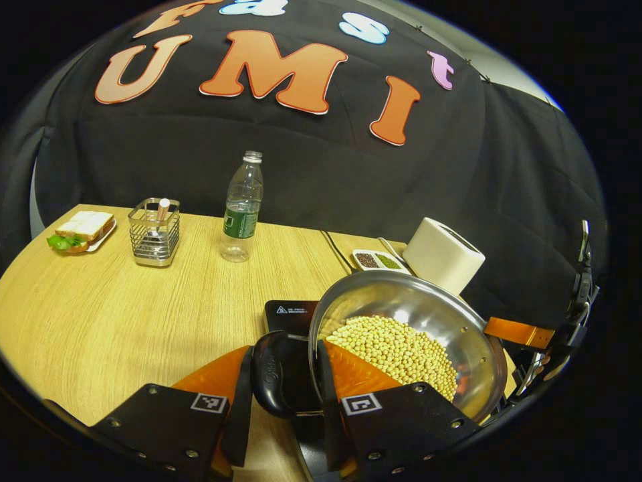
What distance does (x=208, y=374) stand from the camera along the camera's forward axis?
0.271 feet

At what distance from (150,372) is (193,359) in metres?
0.063

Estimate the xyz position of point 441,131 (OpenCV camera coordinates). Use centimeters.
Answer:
(50.6, -48.6, 64.7)

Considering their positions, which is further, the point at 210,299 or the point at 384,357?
the point at 210,299

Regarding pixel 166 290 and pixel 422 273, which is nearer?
pixel 166 290

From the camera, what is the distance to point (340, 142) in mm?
592

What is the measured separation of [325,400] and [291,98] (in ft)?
2.210

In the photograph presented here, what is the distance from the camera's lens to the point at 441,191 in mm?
820

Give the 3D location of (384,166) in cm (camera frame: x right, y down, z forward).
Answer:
(23.0, -29.0, 68.1)

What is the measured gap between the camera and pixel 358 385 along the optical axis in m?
0.085

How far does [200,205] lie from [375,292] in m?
0.573

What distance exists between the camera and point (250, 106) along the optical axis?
1.490ft

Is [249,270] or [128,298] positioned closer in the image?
[128,298]

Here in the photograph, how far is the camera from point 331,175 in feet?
2.116

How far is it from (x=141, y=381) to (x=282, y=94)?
2.420 ft

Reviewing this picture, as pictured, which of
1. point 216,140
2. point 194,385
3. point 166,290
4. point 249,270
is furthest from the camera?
point 216,140

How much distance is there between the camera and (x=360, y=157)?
63.9 cm

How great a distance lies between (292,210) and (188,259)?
0.395 meters

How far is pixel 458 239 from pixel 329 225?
435 millimetres

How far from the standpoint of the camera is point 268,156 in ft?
1.825

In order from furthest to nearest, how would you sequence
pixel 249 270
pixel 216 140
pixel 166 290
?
pixel 216 140 > pixel 249 270 > pixel 166 290

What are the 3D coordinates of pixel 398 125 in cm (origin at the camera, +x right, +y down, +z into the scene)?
(28.3, -44.1, 60.0)

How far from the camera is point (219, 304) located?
28.9cm
